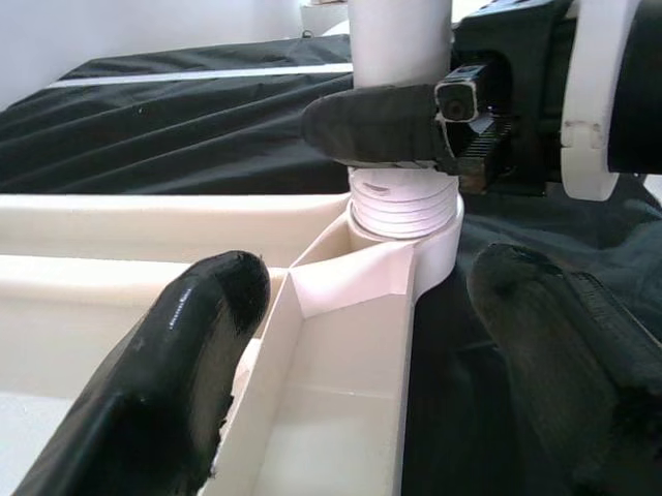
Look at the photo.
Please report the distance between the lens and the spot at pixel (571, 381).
The distance between the camera and the spot at pixel (571, 381) comes out to 0.064m.
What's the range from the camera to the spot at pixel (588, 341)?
Judging by eye, the spot at pixel (588, 341) is 0.063m from the camera.
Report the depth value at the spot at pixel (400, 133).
Relative to the camera, the spot at pixel (400, 133) sits at a depth of 0.132m.
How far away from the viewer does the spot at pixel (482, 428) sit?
The camera is separated from the spot at pixel (482, 428) by 0.182m.
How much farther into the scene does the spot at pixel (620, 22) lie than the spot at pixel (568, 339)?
Relative to the camera, the spot at pixel (620, 22) is deeper than the spot at pixel (568, 339) by 0.030m.
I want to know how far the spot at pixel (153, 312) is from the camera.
The estimated depth of the spot at pixel (153, 312) from the camera is 0.070m.
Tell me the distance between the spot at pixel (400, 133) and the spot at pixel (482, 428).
The Euclidean distance from the spot at pixel (400, 133) to the spot at pixel (482, 428) measures 0.132m.
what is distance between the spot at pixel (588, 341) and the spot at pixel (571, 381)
The distance separating the spot at pixel (588, 341) and the spot at pixel (571, 381) is roughly 0.007m.
